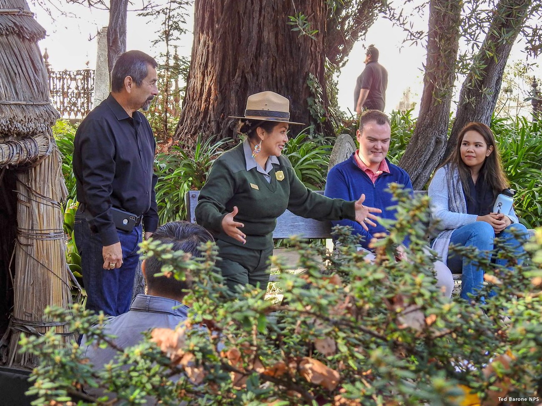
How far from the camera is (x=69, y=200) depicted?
19.1 feet

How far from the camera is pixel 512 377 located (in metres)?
1.08

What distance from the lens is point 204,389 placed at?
1263 mm

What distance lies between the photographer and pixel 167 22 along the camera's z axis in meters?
10.4

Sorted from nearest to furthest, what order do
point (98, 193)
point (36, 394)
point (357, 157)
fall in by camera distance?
point (36, 394) → point (98, 193) → point (357, 157)

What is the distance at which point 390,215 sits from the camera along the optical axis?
153 inches

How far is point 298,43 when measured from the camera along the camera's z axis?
744 centimetres

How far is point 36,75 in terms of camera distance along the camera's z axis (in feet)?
9.77

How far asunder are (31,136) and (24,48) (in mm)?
438

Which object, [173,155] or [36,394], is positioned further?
[173,155]

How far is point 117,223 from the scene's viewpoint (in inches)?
125

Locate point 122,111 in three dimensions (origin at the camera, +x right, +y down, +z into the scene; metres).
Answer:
(-0.82, -0.51, 3.23)

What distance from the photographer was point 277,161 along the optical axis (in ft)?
11.5

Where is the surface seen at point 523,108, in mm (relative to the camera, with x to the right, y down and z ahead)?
(7080, -2666, 16406)

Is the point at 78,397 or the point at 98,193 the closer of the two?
the point at 78,397

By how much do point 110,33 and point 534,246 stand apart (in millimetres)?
3802

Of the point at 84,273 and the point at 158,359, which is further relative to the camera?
the point at 84,273

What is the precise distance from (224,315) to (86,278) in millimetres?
2287

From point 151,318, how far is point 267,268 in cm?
159

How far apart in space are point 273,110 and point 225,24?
446 centimetres

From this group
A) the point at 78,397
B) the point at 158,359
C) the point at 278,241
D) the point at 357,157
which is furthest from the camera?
the point at 278,241

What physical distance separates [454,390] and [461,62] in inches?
185

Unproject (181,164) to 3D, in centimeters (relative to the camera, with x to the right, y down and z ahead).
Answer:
(-101, -44, 661)
